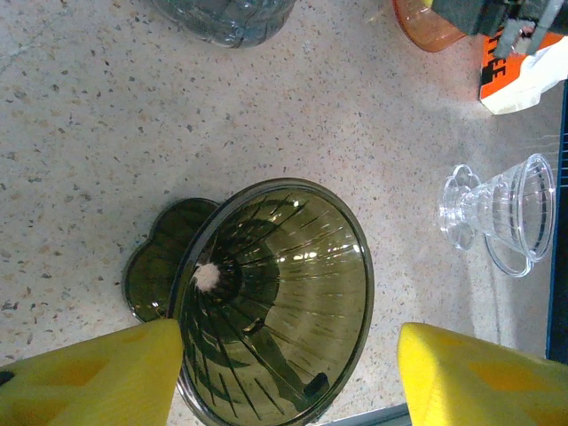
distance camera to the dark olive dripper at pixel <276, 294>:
196 mm
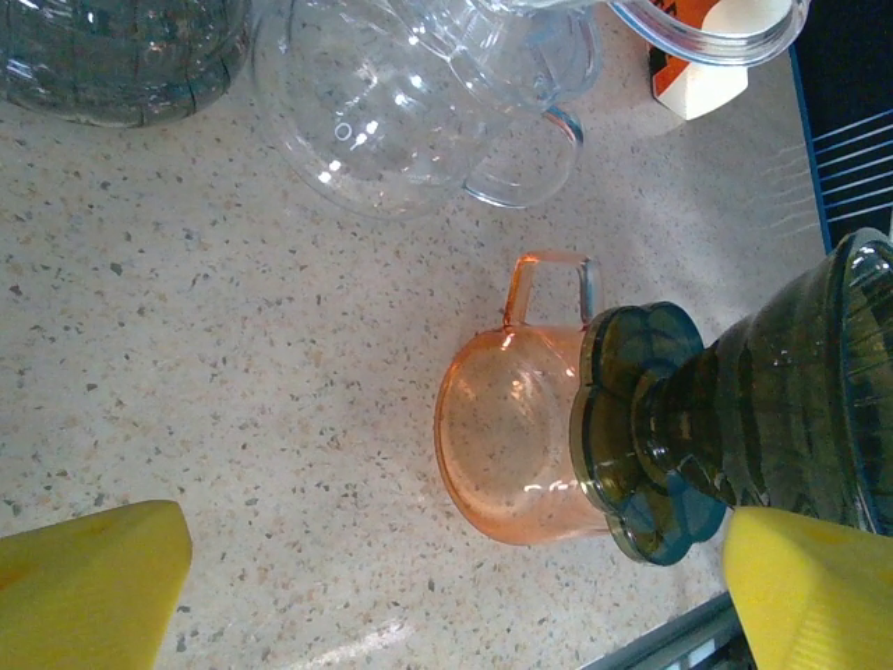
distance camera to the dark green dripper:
132 mm
